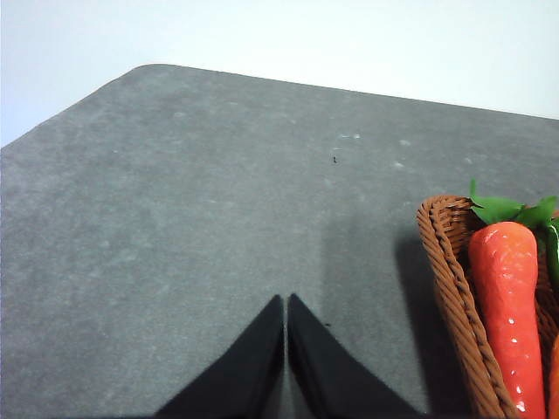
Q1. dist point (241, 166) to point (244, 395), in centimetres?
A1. Around 38.0 cm

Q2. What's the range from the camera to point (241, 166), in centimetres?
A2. Around 44.1 cm

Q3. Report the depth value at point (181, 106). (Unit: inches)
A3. Around 22.2 in

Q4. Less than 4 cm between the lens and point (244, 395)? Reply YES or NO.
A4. NO

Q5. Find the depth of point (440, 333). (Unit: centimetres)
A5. Around 27.7 cm

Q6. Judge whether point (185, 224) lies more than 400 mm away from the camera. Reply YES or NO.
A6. NO

